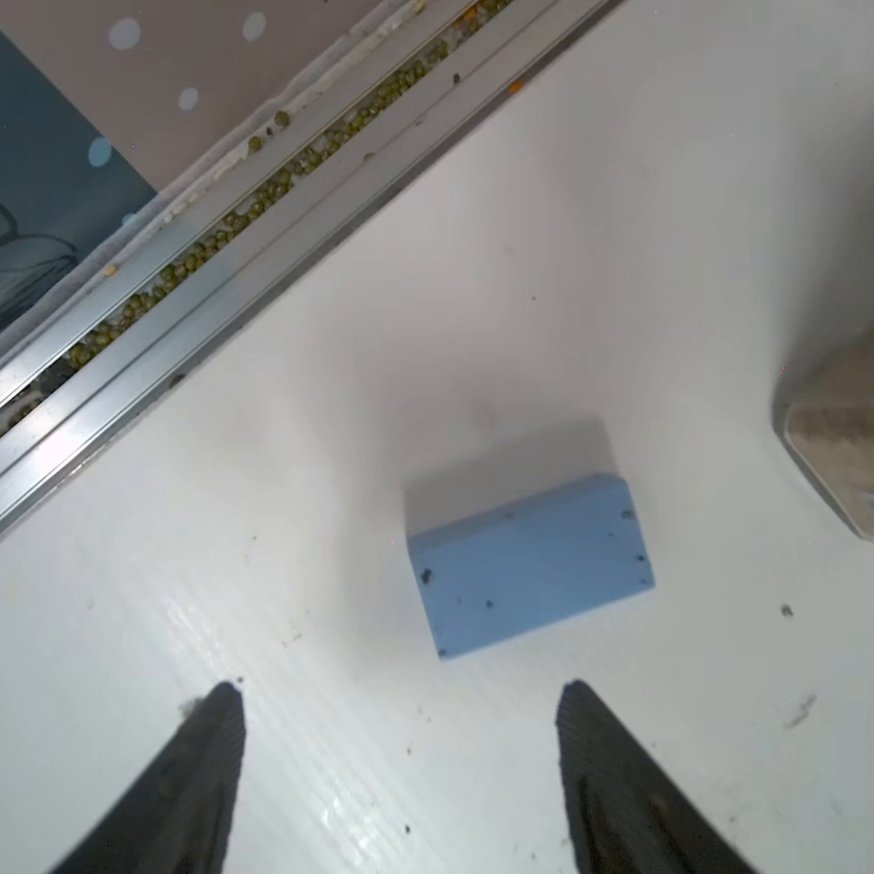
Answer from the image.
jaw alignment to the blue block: 3.9 cm right, 0.2 cm up
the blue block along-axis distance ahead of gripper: 3.8 cm
